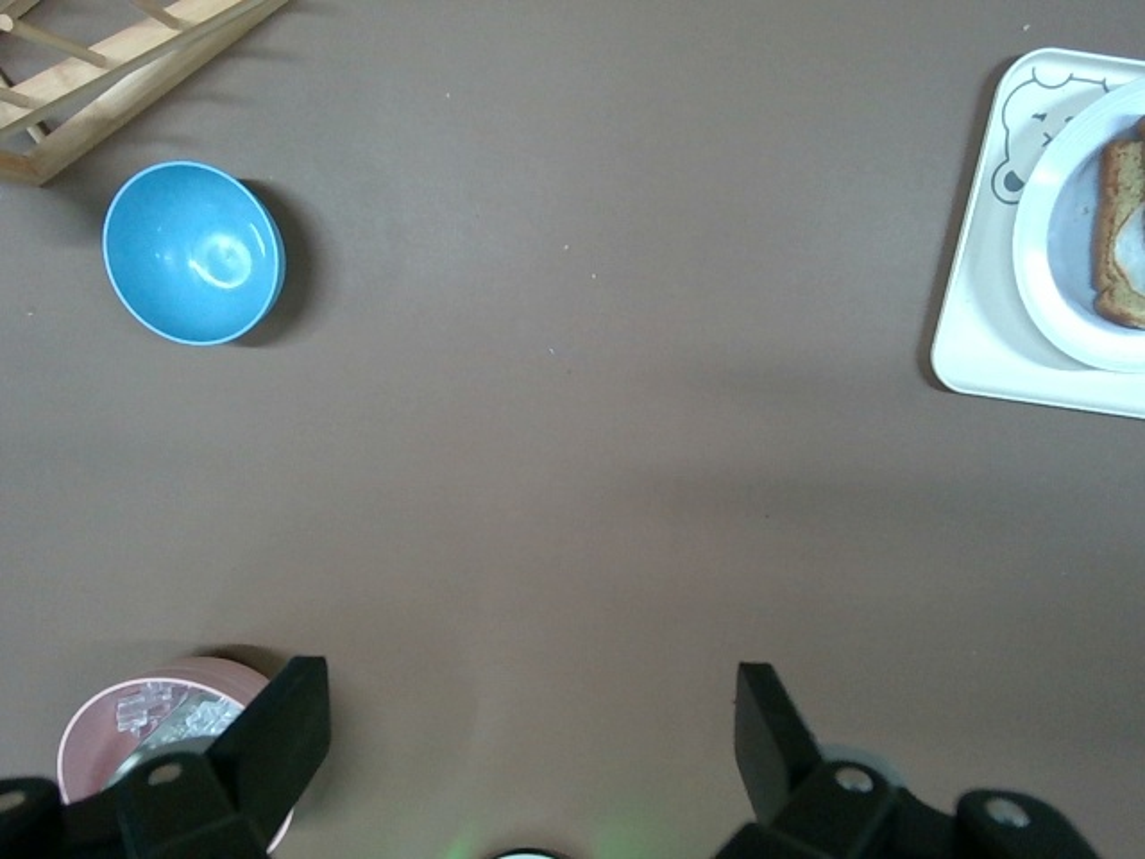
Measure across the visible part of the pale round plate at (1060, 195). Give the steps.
Actual size ~ 18.6 cm
Edges: (1078, 115), (1078, 358)
Size in pixels = 358 - 115 = 243 px
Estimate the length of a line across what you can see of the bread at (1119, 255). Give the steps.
Actual size ~ 13.7 cm
Edges: (1119, 140), (1119, 323)
Size in pixels = 323 - 140 = 183 px
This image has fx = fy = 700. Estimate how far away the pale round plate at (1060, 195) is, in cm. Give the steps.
Depth = focal length * actual size / size in pixels = 700 * 18.6 / 243 = 53.6 cm
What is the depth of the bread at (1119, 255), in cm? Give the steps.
Depth = focal length * actual size / size in pixels = 700 * 13.7 / 183 = 52.4 cm
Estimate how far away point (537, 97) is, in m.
0.543
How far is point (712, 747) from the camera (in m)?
0.663
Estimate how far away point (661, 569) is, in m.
0.625
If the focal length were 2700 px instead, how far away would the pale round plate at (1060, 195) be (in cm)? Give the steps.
Depth = focal length * actual size / size in pixels = 2700 * 18.6 / 243 = 206.7 cm
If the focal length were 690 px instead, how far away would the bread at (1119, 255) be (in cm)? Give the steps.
Depth = focal length * actual size / size in pixels = 690 * 13.7 / 183 = 51.7 cm
